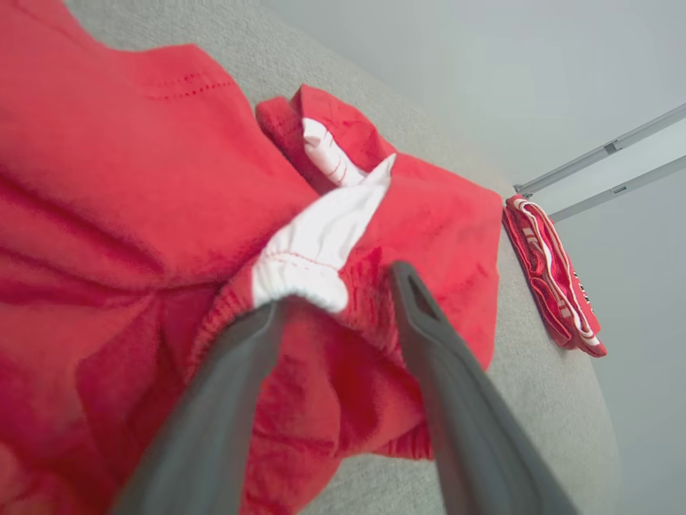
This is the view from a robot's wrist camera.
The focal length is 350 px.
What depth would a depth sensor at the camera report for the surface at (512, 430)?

approximately 6.2 cm

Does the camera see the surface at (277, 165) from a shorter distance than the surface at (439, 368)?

no

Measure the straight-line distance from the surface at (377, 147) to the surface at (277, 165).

approximately 5.7 cm

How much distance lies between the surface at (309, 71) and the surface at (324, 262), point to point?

approximately 17.9 cm

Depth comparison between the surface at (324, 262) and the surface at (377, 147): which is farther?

the surface at (377, 147)

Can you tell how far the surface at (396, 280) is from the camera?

approximately 10.0 cm

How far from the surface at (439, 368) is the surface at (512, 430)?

approximately 1.8 cm

